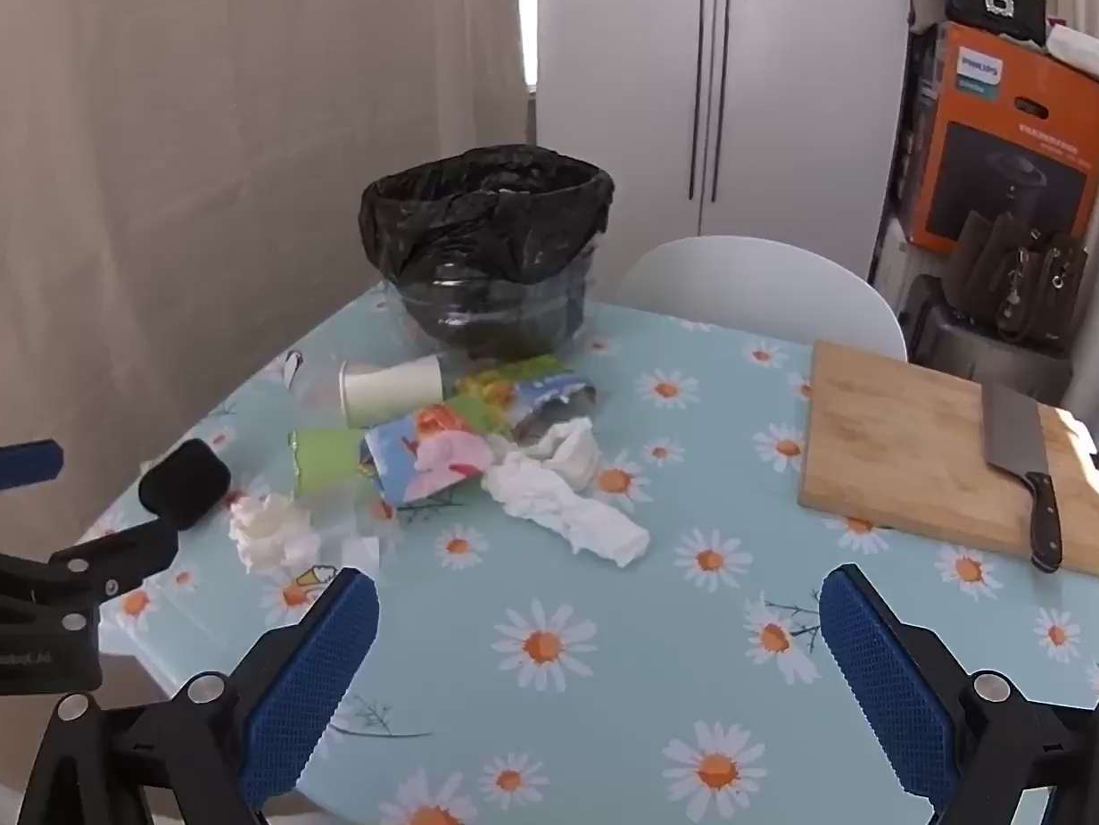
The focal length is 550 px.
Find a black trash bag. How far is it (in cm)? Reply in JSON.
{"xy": [486, 237], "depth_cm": 41.2}
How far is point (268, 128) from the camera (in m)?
0.65
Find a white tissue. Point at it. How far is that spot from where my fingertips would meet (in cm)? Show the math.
Where the fingertips would meet: at (595, 570), depth ≈ 12.9 cm
White tissue: at (526, 487), depth ≈ 39.3 cm
Ahead = object depth − fingertip depth = 39.3 − 12.9 = 26.4 cm
Right of the fingertips ≈ -4.8 cm
Down from the fingertips ≈ 1.4 cm
Total distance = √(ahead² + right² + down²) = √(26.4² + (-4.8)² + 1.4²) = 26.9 cm
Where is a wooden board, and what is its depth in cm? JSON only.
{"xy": [893, 435], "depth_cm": 45.3}
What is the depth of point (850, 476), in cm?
41.6
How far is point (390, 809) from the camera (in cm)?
23.1
